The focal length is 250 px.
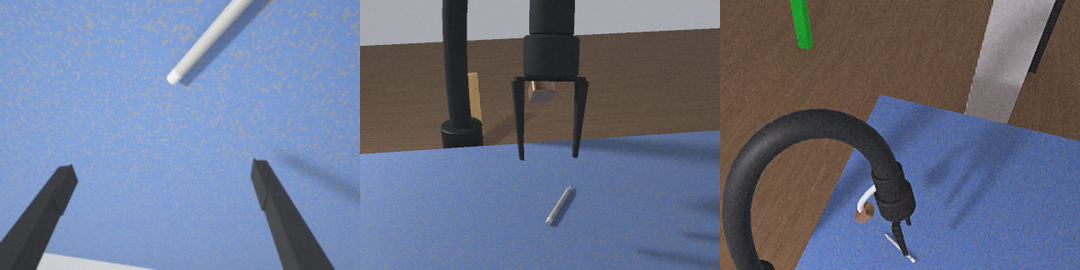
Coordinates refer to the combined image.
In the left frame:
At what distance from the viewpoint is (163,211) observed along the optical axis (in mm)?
387

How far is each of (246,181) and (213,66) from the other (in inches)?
6.42

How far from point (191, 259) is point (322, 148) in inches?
17.49

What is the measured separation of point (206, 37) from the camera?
0.512 feet

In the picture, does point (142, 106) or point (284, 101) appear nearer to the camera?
point (284, 101)

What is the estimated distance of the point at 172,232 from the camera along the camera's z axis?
1.489 feet

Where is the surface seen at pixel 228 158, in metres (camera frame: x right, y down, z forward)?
(0.051, 0.024, 0.262)

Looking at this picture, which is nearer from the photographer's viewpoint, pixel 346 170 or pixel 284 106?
pixel 284 106

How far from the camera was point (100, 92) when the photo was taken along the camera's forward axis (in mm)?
211

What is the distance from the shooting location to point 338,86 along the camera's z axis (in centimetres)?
18.2

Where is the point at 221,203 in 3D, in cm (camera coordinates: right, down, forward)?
(5.6, 9.4, 34.4)

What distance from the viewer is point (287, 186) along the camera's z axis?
29.1cm

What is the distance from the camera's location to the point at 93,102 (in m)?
0.22

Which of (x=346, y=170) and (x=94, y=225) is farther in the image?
(x=94, y=225)

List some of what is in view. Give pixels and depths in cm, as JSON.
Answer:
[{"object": "pen", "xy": [208, 38], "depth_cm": 15.6}]

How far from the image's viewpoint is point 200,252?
52.7 centimetres

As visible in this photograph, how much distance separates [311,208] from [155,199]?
20.8 cm

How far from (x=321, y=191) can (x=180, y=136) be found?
0.596 feet
